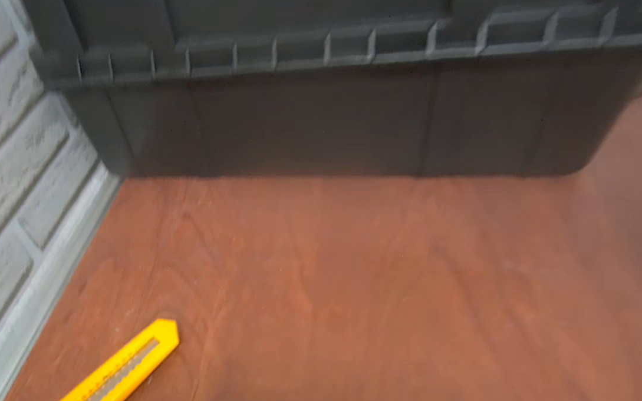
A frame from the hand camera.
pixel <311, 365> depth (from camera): 242mm
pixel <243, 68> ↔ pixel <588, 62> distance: 204mm
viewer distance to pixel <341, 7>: 258mm
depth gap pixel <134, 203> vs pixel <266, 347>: 103mm
